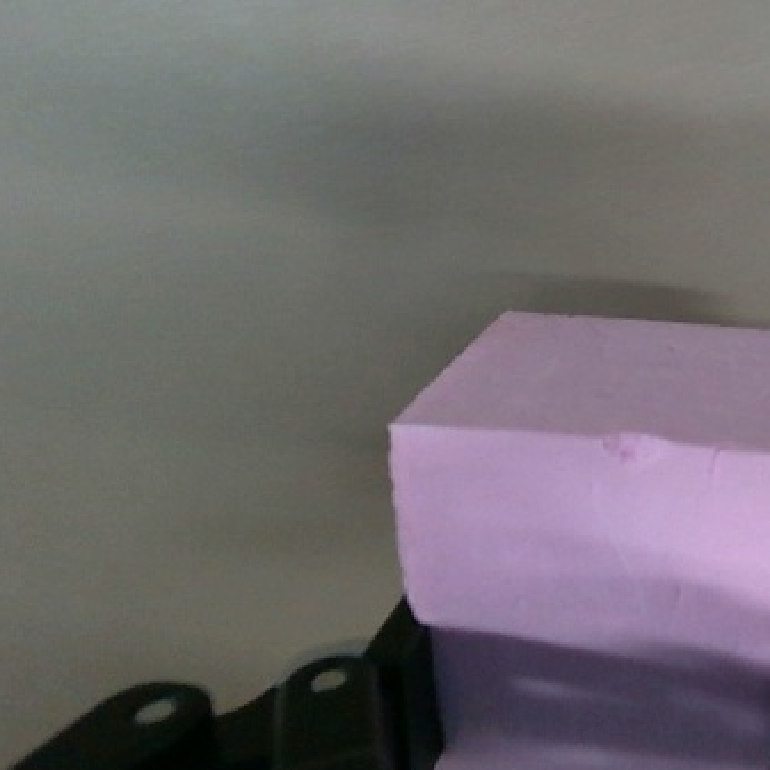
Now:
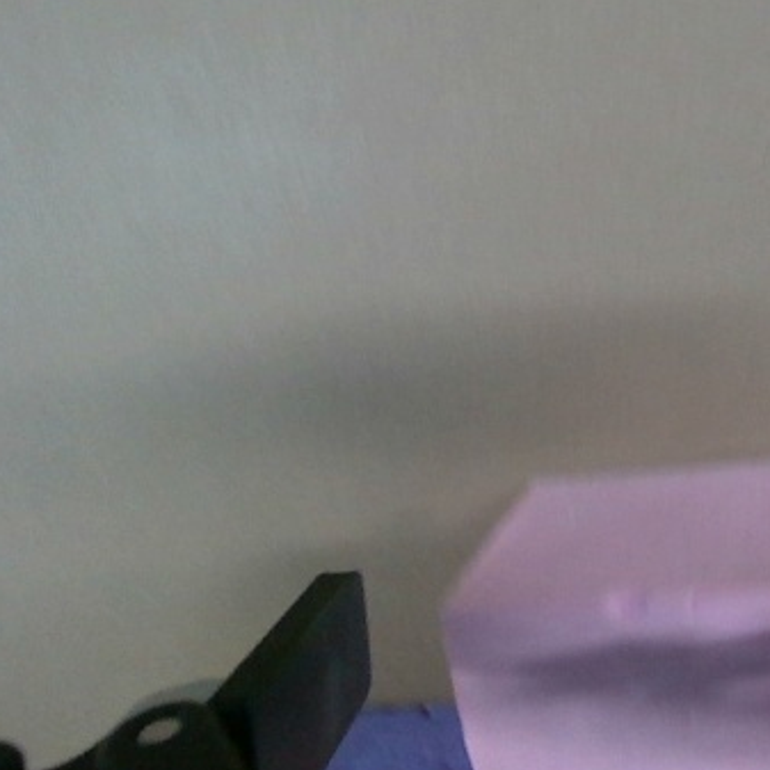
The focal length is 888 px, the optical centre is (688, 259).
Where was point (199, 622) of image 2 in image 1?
out of view
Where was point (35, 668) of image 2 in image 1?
out of view
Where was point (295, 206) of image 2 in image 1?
out of view
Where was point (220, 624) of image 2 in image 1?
out of view
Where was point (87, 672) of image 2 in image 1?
out of view
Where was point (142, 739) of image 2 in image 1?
on the gripper
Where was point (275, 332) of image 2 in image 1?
out of view
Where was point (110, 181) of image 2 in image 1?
out of view
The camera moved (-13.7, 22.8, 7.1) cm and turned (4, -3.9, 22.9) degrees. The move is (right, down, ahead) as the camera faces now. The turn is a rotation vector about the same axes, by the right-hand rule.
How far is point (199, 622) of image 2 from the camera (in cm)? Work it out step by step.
Same point in image 1: out of view, so can't triangulate
Depth ≈ 22.8 cm
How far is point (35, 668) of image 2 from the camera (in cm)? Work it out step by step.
Same point in image 1: out of view, so can't triangulate
Depth ≈ 23.7 cm
